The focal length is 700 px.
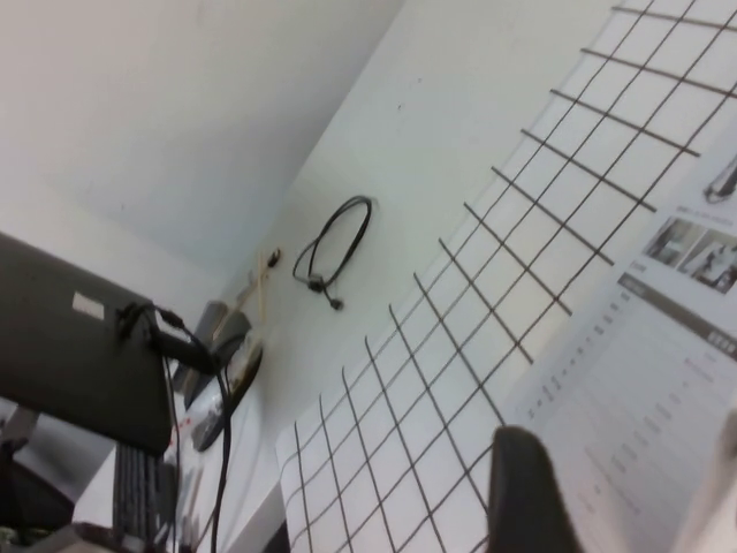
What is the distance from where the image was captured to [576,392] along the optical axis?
39.5cm

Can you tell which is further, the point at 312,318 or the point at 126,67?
the point at 126,67

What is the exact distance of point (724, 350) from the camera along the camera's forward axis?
12.35 inches

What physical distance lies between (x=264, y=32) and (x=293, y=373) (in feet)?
1.87

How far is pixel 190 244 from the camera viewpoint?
119.4 centimetres

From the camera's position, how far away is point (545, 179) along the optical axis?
56.1 centimetres

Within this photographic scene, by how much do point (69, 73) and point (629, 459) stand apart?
0.97 meters

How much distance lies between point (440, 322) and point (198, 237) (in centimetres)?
70.9

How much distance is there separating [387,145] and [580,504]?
0.59 metres

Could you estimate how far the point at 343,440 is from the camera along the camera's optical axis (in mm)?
605

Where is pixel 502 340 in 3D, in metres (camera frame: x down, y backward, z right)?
(0.035, -0.507, 0.099)

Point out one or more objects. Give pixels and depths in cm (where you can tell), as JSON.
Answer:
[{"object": "black cable", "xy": [335, 247]}, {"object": "laptop", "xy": [69, 347], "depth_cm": 71.3}]

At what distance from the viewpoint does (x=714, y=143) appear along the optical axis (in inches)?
17.14

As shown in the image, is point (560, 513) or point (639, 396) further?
point (639, 396)

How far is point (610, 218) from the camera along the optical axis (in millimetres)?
479

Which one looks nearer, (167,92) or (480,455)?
(480,455)

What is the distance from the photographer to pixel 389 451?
1.768ft

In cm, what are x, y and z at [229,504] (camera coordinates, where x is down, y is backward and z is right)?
(22.0, -72.6, -14.1)
